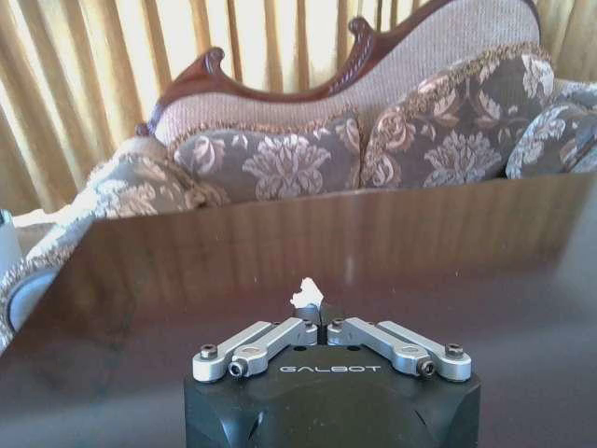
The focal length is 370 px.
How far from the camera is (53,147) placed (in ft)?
6.199

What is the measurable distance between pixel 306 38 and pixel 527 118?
112.0 centimetres

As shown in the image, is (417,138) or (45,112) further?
(45,112)

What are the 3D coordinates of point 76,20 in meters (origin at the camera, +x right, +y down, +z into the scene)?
(-1.012, -0.952, 1.664)

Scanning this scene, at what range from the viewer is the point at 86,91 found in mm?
1812

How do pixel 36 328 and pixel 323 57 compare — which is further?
pixel 323 57

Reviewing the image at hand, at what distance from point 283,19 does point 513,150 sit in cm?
123.2

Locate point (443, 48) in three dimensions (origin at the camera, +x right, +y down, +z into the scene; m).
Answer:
(0.561, -0.702, 1.417)

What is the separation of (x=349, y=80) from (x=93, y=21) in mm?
1218

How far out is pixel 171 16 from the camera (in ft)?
5.632

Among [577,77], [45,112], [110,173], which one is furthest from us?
[577,77]

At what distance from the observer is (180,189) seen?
3.966 ft

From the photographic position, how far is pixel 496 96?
1304 millimetres

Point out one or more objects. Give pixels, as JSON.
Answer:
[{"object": "tabletop", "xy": [140, 307]}]

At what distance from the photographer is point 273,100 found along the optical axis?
1.462 m

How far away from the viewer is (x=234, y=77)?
188.8 centimetres

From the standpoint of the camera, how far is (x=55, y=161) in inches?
75.70

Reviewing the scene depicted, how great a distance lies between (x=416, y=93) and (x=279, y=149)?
0.545 metres
